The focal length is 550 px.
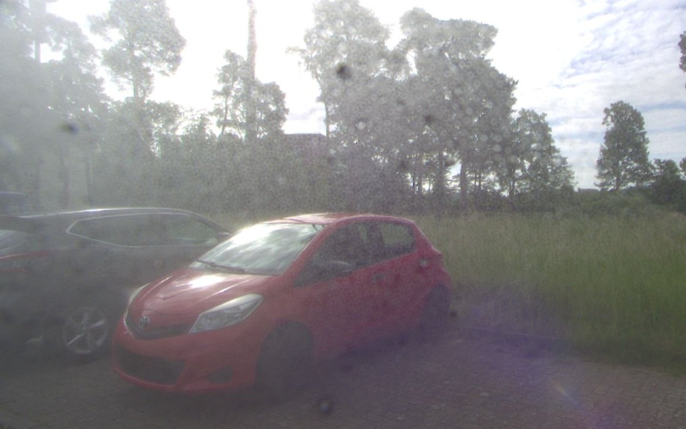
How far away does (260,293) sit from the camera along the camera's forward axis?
452cm

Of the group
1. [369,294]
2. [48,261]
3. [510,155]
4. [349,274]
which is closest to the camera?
[349,274]

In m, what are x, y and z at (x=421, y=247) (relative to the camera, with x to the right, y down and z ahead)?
(0.95, 0.39, 6.45)

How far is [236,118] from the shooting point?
73053 millimetres

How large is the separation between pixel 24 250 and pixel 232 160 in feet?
229

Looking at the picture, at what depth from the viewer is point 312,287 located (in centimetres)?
494

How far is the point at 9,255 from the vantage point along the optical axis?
5754 millimetres

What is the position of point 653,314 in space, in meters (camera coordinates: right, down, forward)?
(3.61, 1.12, 6.00)

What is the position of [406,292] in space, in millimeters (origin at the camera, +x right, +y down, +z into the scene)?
(703, 812, 5954)

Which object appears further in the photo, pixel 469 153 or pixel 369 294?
pixel 469 153

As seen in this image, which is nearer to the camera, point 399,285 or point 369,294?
point 369,294

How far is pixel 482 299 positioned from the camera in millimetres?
7868

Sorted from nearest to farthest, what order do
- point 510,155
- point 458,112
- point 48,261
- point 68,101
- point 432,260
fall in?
1. point 48,261
2. point 432,260
3. point 510,155
4. point 458,112
5. point 68,101

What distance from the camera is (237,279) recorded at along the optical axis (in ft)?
15.7

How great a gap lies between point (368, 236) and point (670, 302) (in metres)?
3.62

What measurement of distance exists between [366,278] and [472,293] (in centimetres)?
314

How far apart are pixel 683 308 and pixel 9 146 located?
48.5 m

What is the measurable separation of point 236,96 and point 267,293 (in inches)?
2827

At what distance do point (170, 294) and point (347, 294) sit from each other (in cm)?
154

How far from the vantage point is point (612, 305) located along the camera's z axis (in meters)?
6.20

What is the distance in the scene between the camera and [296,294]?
15.6 feet

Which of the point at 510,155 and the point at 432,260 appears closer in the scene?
the point at 432,260

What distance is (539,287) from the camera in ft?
22.8
